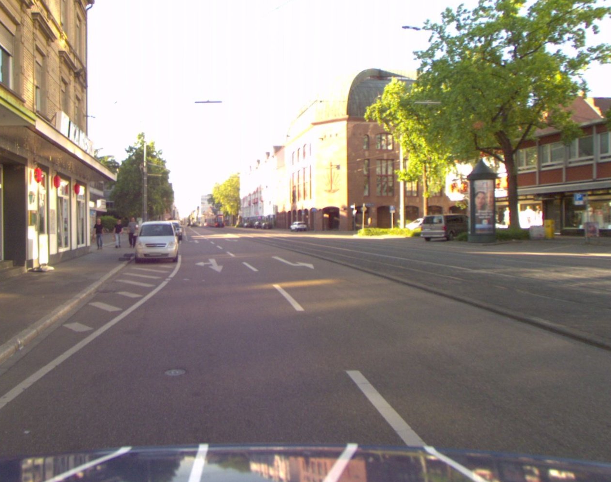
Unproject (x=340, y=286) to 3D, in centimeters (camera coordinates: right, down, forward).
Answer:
(69, 107, 1110)

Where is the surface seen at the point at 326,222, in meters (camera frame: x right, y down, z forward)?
(2.49, -2.96, 73.61)

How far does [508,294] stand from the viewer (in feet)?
32.7

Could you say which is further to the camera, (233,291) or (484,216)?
(484,216)

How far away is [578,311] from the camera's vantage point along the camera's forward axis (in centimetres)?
839

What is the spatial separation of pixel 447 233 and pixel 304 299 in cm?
2677

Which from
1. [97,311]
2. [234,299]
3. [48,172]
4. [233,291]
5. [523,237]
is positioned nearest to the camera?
[97,311]

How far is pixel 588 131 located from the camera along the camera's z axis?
35438 mm

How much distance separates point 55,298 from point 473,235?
90.2ft

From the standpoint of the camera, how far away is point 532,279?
40.2 feet

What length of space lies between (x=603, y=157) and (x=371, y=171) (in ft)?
110

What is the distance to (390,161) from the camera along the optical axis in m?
67.7

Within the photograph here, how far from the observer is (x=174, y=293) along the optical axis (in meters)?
9.79

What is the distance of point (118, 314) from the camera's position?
754cm

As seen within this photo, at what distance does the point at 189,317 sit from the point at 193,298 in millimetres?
1893

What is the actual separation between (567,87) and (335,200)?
39512mm

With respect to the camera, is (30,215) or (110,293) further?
(30,215)

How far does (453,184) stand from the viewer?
49.1m

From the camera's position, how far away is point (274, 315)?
7597mm

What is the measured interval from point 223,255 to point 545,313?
14465 millimetres

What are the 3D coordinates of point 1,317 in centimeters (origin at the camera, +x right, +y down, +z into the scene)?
(-521, 134, 661)

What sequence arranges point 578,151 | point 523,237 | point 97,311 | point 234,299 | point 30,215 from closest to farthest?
1. point 97,311
2. point 234,299
3. point 30,215
4. point 523,237
5. point 578,151

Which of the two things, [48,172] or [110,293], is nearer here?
[110,293]
